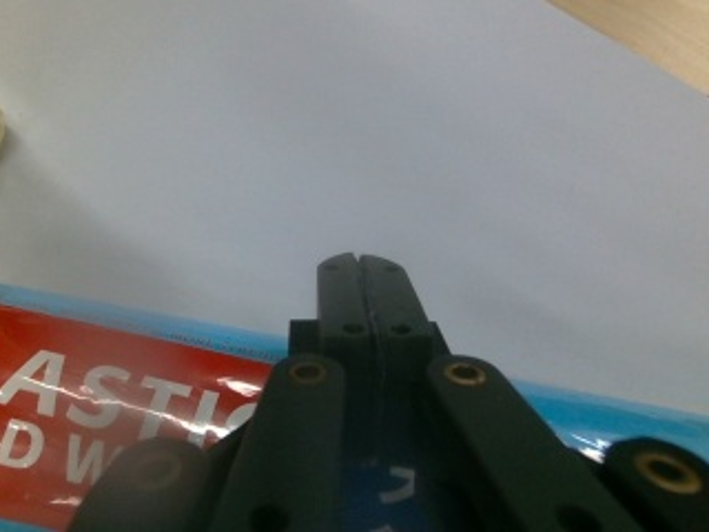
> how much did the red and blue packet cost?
i can't tell what it cost from the photo.
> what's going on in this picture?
a closed black gripper is over a shiny red and blue plastic packet with white lettering, next to a plain white surface with a bit of light wood in the top corner.
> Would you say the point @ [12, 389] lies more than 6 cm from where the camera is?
Yes.
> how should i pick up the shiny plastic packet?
pinch it gently by an edge, since the thin plastic could crinkle or slip.
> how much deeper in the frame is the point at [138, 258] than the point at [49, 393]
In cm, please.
It's 6.7 cm deeper.
